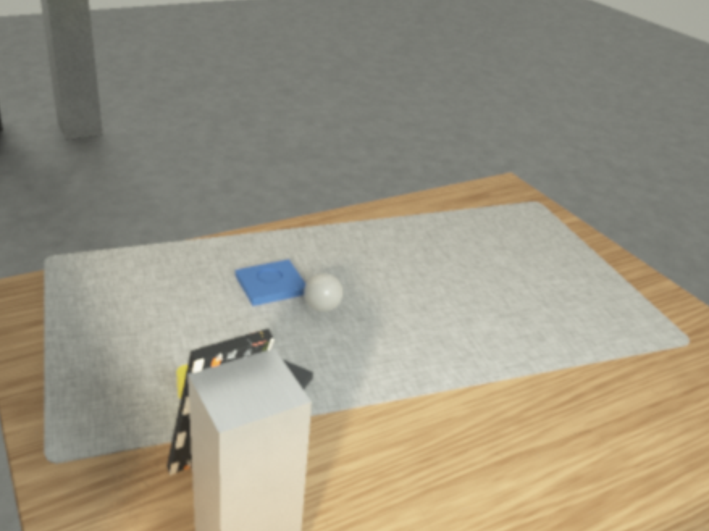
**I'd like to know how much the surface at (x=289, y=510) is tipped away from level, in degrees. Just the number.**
90

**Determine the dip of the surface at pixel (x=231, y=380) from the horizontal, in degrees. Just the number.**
0

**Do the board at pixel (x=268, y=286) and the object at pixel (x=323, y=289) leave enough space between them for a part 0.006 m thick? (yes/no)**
Yes

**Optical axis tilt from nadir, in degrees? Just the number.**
55

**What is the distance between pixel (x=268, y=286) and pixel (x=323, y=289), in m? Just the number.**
0.076

